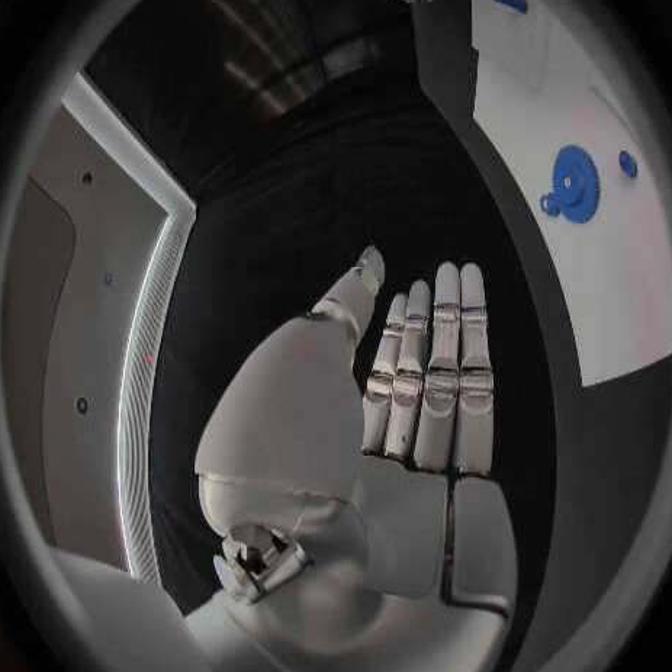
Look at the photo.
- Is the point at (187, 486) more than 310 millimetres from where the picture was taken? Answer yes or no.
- Yes
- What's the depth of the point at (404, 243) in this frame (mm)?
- 613 millimetres
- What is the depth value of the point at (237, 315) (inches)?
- 32.3 inches
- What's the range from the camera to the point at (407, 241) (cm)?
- 60.9 centimetres
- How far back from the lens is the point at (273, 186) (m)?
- 0.943 metres
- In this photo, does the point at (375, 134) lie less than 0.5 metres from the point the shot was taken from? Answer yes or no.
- No
